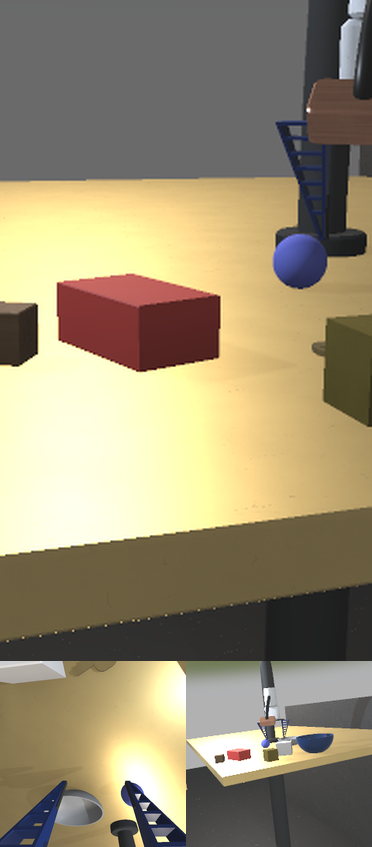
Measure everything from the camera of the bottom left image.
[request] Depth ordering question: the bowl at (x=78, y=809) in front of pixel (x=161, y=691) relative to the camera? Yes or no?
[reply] No.
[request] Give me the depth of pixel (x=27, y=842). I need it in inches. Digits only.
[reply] 16.6
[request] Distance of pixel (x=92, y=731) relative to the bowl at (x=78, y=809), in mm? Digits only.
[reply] 210
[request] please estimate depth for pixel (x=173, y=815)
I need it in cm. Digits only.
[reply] 25.6
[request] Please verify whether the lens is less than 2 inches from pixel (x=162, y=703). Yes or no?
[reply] No.
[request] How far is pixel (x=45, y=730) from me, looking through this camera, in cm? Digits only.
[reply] 13.1
